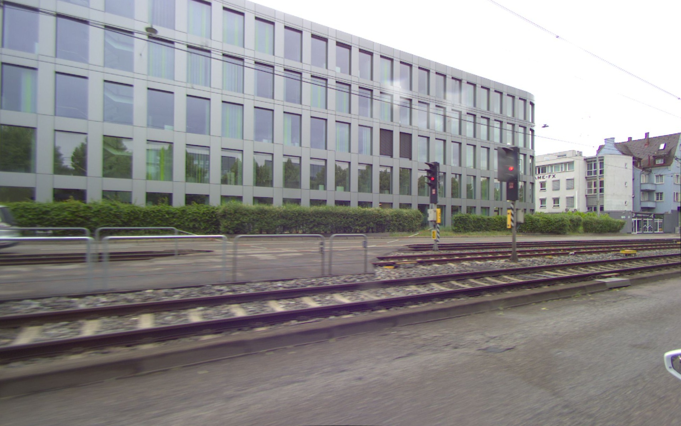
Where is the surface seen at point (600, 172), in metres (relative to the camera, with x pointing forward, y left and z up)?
(59.39, -43.80, 7.01)

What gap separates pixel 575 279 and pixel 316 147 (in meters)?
25.7

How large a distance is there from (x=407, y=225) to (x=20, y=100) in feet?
90.2

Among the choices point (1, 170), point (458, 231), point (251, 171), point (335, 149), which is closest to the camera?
point (1, 170)

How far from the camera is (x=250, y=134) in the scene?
2789cm

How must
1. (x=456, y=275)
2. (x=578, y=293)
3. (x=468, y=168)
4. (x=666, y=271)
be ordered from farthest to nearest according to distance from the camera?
(x=468, y=168)
(x=666, y=271)
(x=456, y=275)
(x=578, y=293)

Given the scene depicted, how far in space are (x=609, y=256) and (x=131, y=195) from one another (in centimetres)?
2678

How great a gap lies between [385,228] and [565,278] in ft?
64.7

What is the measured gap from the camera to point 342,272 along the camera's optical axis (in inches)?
315

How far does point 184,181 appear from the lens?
25.5 meters

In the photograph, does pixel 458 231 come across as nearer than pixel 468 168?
Yes

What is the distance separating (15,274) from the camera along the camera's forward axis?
21.6 ft

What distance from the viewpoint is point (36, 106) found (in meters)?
21.3

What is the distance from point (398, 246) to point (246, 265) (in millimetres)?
7855

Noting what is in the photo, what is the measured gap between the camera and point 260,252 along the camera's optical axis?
36.3ft

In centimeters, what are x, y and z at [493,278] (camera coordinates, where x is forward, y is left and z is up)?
(861, -371, -148)

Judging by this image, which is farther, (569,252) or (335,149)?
(335,149)

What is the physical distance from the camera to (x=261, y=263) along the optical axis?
8677mm

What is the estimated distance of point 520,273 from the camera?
9299 millimetres

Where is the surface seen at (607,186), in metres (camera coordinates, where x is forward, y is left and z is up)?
(59.42, -45.00, 4.78)

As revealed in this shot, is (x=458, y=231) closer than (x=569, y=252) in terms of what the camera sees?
No

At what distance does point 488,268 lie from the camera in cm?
948

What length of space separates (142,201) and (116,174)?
7.38 ft
